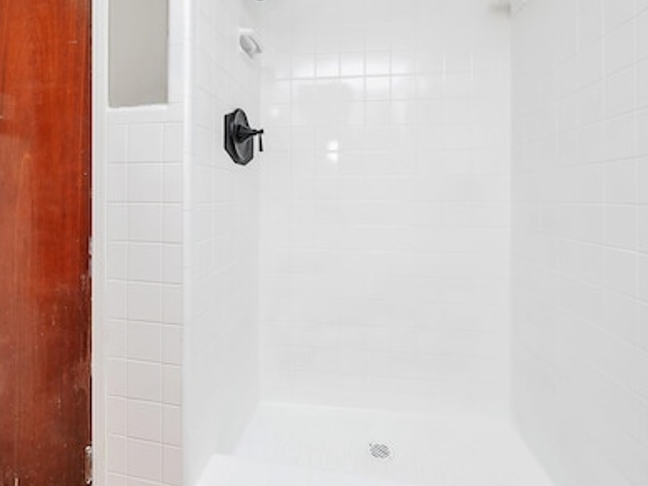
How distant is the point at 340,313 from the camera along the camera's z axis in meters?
1.94

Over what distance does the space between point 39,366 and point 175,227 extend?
0.63 meters

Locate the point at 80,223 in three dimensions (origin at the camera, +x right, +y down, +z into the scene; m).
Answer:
(-0.71, -0.06, 1.16)

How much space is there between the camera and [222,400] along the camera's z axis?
1462mm

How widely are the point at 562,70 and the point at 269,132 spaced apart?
1.10m

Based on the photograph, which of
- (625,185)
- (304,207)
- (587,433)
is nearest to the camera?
(625,185)

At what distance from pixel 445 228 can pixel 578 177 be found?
0.60 metres

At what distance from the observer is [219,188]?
1356mm

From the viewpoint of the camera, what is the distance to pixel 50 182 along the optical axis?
1164 millimetres

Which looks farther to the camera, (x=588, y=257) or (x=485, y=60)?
(x=485, y=60)

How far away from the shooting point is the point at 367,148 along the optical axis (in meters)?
1.86

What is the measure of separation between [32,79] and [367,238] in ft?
4.51

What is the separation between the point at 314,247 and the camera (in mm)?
1918

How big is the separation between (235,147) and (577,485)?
1.47 metres

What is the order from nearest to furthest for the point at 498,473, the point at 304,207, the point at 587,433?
the point at 587,433 < the point at 498,473 < the point at 304,207

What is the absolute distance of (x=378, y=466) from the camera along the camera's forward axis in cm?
163

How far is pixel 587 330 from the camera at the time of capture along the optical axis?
4.35ft

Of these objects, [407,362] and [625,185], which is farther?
[407,362]

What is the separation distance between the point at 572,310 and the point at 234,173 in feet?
3.83

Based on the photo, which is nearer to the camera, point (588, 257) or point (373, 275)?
point (588, 257)

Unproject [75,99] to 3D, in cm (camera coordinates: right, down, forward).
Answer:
(-72, -42, 113)

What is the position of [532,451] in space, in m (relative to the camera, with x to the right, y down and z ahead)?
(0.73, 0.74, 1.71)

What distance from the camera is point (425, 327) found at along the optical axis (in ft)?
6.29
